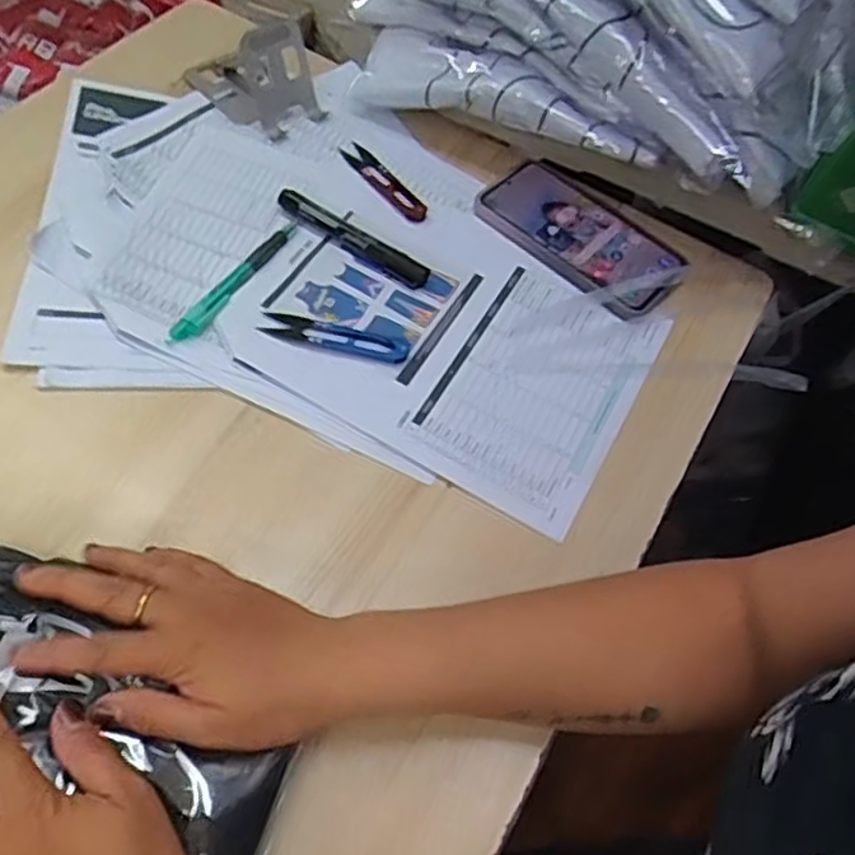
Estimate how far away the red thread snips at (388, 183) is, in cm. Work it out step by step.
Opposite edges: (342, 148), (421, 223)
Physical span across the view ≈ 8.9 cm
Apparent span = sqrt((421 - 342)^2 + (223 - 148)^2) = 109 px
Focal length ≈ 780 px
Depth = focal length * physical span / apparent span = 780 * 8.9 / 109 = 63.7 cm
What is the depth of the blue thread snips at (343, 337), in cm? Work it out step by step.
Opposite edges: (259, 327), (406, 360)
Physical span across the view ≈ 10.5 cm
Apparent span = sqrt((406 - 259)^2 + (360 - 327)^2) = 151 px
Depth = focal length * physical span / apparent span = 780 * 10.5 / 151 = 54.2 cm
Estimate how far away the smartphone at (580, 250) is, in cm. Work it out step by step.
Opposite edges: (500, 180), (666, 297)
Physical span across the view ≈ 16.1 cm
Apparent span = sqrt((666 - 500)^2 + (297 - 180)^2) = 203 px
Depth = focal length * physical span / apparent span = 780 * 16.1 / 203 = 61.9 cm
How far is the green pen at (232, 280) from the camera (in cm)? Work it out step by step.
Opposite edges: (173, 343), (293, 224)
Physical span across the view ≈ 12.0 cm
Apparent span = sqrt((293 - 173)^2 + (343 - 224)^2) = 169 px
Depth = focal length * physical span / apparent span = 780 * 12.0 / 169 = 55.4 cm
